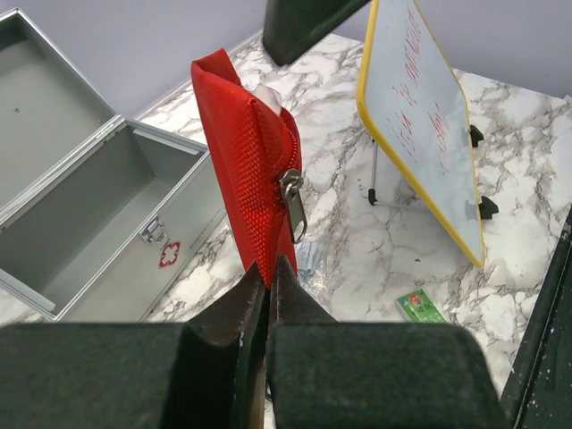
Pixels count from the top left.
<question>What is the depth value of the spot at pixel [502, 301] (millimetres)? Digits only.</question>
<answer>418</answer>
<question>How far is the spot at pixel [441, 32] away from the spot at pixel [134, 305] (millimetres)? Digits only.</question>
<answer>760</answer>
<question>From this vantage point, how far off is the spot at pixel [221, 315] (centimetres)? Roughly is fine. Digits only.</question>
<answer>8</answer>
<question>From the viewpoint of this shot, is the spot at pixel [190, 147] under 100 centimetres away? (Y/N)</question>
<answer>Y</answer>
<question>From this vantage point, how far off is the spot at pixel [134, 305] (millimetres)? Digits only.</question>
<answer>408</answer>
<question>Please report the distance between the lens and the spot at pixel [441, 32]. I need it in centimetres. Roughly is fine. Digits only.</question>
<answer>72</answer>
